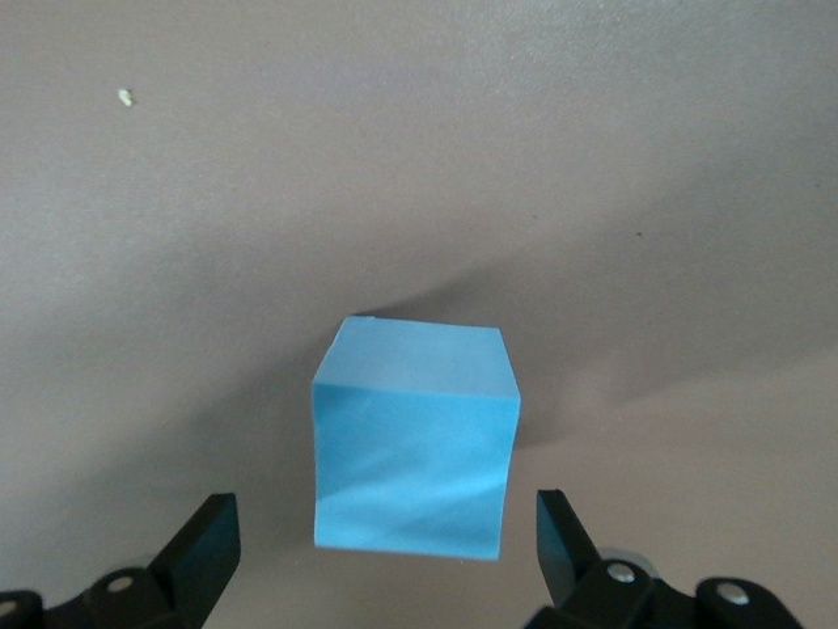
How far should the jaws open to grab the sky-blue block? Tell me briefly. Maybe 0.055 meters.
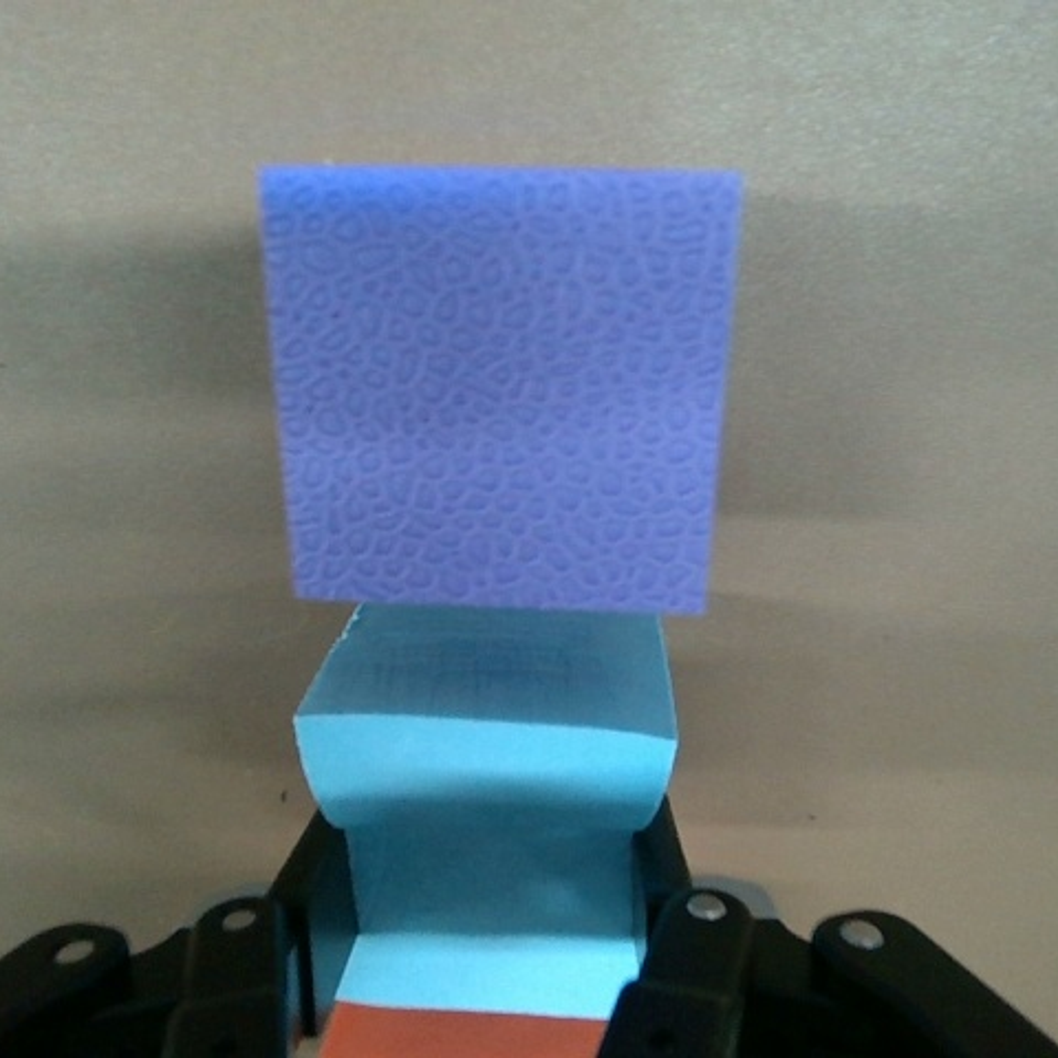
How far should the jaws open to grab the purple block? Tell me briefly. Maybe 0.059 meters.
